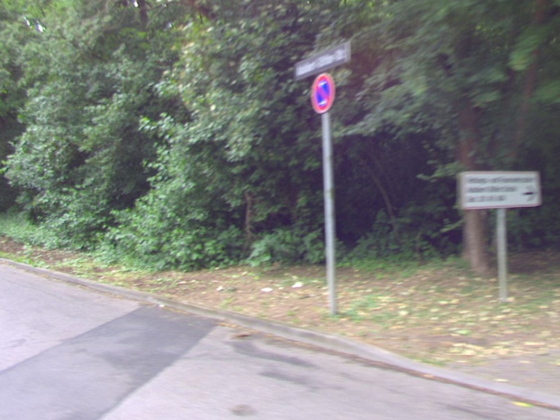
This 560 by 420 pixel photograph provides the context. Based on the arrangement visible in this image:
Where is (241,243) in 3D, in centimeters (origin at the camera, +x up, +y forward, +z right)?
(-57, 1090, -65)

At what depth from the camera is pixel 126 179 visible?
46.2ft

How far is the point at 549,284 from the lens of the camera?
24.5 ft

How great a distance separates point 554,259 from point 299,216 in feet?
14.5

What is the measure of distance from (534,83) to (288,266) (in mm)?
5115

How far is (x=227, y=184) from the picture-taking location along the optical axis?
430 inches

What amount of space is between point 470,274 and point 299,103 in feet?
13.2

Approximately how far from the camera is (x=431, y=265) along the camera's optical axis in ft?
31.2

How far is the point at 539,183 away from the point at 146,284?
622 cm

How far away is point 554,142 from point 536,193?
11.2ft

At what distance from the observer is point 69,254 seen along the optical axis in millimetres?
15018

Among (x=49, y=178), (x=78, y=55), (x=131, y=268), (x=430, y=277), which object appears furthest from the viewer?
(x=49, y=178)

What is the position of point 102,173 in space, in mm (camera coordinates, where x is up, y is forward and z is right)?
(789, 13956, -3828)

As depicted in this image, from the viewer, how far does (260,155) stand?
943 centimetres

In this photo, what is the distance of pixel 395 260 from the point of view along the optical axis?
10126 mm

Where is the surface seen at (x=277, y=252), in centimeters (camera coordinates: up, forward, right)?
(-74, 1104, -1)

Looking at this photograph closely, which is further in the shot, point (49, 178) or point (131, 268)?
point (49, 178)

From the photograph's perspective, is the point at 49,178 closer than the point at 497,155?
No

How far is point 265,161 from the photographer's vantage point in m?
9.67

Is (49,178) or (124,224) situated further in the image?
(49,178)

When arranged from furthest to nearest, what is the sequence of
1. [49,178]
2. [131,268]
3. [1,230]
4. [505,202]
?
[1,230]
[49,178]
[131,268]
[505,202]

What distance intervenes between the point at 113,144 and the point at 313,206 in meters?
6.53

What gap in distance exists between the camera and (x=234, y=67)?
33.7ft
